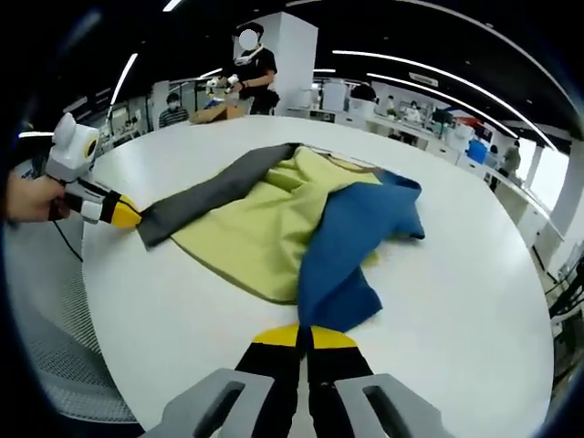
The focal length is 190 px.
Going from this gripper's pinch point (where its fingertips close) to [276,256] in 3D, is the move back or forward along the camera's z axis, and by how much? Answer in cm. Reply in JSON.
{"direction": "forward", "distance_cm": 3.5}

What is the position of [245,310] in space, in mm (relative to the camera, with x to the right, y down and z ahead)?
(-41, 56, 132)

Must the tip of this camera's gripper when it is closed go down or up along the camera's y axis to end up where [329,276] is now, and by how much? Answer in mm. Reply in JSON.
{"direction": "up", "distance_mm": 26}

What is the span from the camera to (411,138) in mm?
3552

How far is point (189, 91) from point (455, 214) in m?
6.93

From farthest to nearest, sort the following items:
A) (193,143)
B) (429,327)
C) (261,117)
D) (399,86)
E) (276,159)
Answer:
(399,86) → (261,117) → (193,143) → (276,159) → (429,327)

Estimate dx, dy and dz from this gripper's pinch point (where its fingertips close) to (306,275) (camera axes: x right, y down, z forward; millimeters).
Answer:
(-8, -27, 7)

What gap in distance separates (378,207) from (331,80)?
8.424ft

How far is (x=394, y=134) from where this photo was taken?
372.9 cm

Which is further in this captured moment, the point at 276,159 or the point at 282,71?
the point at 282,71

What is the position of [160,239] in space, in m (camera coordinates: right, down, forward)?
(-0.160, 0.006, 0.178)

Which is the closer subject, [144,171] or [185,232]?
[185,232]

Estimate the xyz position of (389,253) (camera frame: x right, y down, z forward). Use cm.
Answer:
(9.3, 2.0, 19.0)

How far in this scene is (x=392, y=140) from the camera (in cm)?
79.9

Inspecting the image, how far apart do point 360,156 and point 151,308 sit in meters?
0.53

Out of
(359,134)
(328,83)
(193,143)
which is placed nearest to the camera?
(193,143)

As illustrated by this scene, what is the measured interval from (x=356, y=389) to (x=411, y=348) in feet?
0.30

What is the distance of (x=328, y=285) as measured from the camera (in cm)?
13.0

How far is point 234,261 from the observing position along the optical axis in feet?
0.54

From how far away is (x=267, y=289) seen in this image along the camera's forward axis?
14.6 centimetres

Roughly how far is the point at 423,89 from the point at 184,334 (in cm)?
644.0

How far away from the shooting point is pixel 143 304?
0.12 metres

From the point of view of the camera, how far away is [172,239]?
18.1 centimetres

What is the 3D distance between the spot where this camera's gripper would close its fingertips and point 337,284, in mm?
25

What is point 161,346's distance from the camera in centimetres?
9.9

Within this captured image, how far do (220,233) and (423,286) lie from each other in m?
0.21
